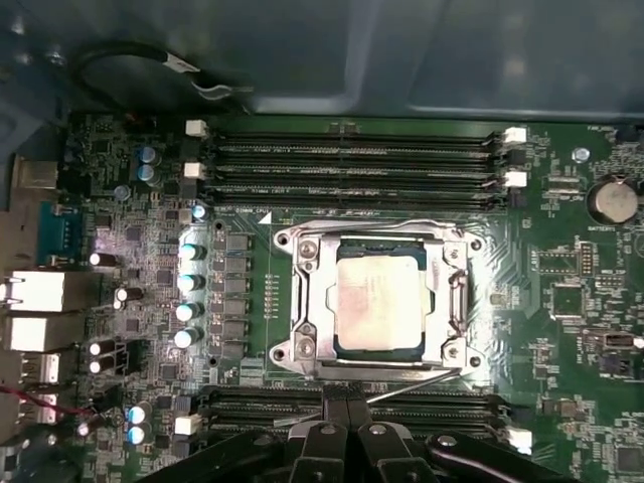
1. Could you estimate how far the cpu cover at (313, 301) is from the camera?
Close to 7.4 inches.
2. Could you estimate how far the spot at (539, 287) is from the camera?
Close to 7.6 inches.
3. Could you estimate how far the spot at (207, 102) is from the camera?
Close to 7.5 inches.
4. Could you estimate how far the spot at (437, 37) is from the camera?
Close to 5.3 inches.
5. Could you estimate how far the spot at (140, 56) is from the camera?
Close to 5.9 inches.
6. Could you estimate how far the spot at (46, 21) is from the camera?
Close to 5.1 inches.
